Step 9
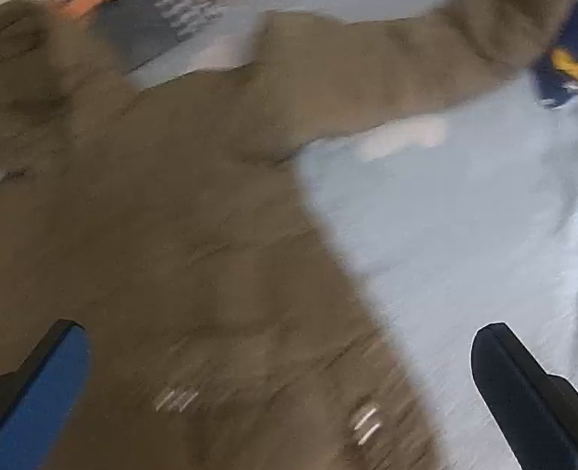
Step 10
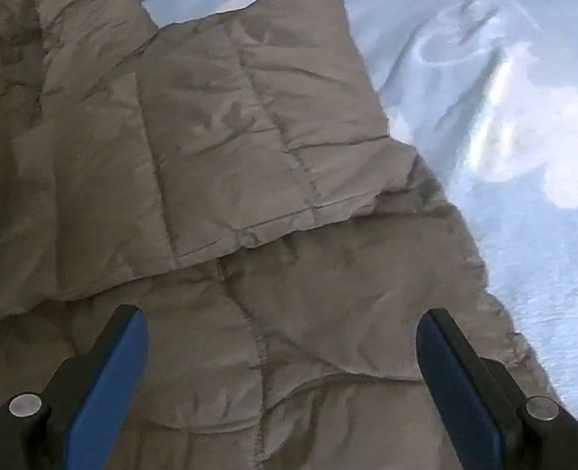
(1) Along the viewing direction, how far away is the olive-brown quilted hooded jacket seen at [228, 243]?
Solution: Along the camera's viewing axis, the olive-brown quilted hooded jacket seen at [228, 243] is 21.6cm out.
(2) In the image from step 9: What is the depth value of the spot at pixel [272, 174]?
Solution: The spot at pixel [272, 174] is at a depth of 37.8cm.
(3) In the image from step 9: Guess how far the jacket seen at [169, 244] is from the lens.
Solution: From the lens, the jacket seen at [169, 244] is about 37.5cm away.
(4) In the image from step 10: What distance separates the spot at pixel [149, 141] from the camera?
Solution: In camera coordinates, the spot at pixel [149, 141] has a depth of 26.0cm.
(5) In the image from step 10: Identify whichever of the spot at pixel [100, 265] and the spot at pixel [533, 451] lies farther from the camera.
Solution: Of the spot at pixel [100, 265] and the spot at pixel [533, 451], the one sitting further away is the spot at pixel [100, 265].
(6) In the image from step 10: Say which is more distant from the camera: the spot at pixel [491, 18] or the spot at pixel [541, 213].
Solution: Checking the spot at pixel [491, 18] against the spot at pixel [541, 213], the farther from the camera turns out to be the spot at pixel [491, 18].
